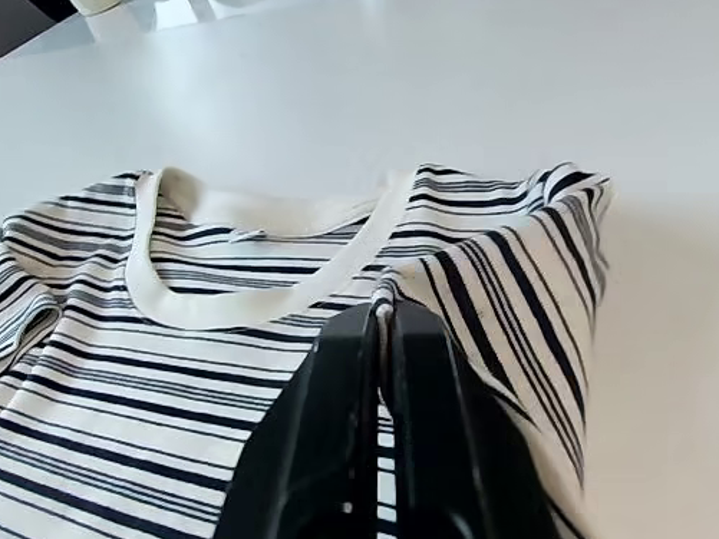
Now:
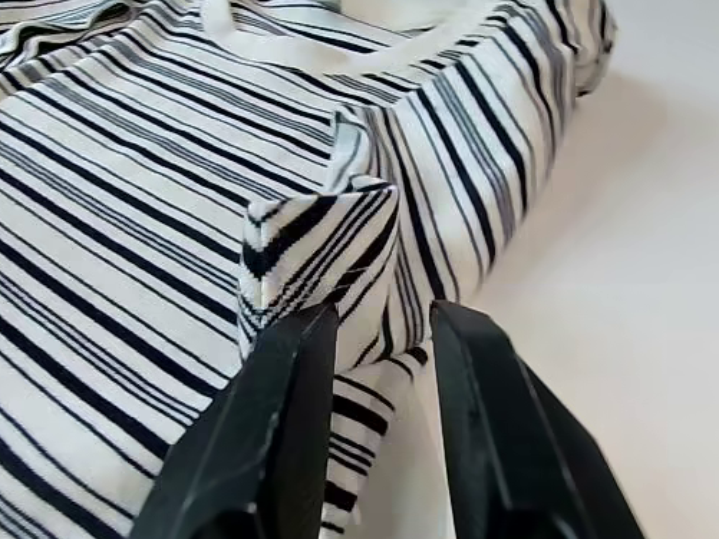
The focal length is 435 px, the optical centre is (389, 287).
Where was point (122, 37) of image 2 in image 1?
[53, 350]
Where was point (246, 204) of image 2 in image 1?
hidden
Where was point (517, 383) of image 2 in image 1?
on the gripper
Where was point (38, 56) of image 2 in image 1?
out of view
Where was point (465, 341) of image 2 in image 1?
on the gripper
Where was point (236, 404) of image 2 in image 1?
on the gripper
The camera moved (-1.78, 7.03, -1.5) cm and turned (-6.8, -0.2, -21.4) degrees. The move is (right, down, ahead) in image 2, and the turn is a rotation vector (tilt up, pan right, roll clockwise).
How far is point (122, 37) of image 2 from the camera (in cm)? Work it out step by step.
Match in image 1: (53, 350)
Lens distortion: small
Without the rotation = (53, 350) rotated by (6.8, 0.2, 21.4) degrees = (63, 172)
Shift in y = 172 - 37 = 135 px
Pixels from centre = 172 - 287 = -115 px
Depth = (focal length × move down - pixels from centre × move ahead) / shift = (435 × 7.03 - (-115) × (-1.5)) / 135 = (3058.05 - 172.5) / 135 = 2885.55 / 135 = 21.4 cm
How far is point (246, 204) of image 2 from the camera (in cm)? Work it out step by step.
Match in image 1: hidden, so can't triangulate
Depth ≈ 16.4 cm
